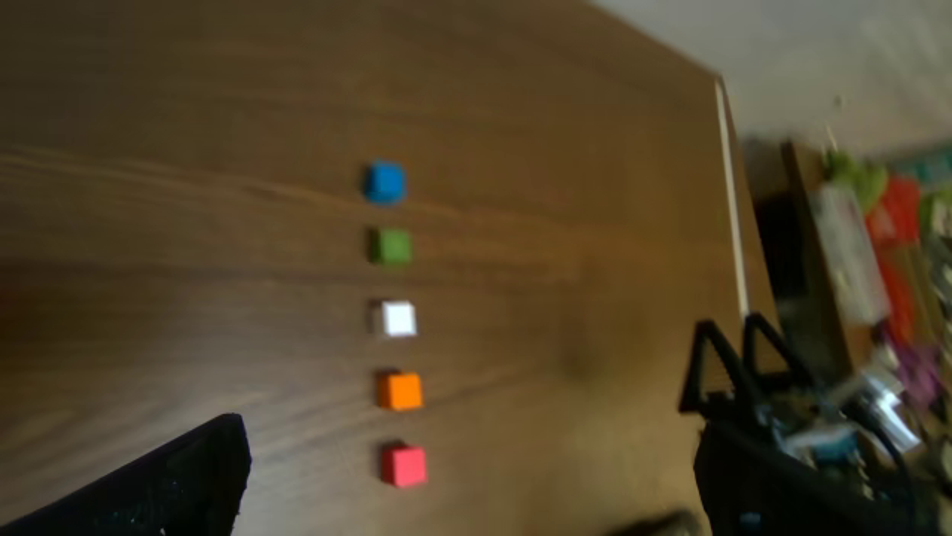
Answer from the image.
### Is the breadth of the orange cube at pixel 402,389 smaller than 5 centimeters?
yes

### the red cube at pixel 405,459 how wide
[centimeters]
3.3

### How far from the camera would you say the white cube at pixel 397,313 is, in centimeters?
40.8

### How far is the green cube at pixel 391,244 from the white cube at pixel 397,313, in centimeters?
5.9

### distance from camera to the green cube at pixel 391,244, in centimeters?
41.7

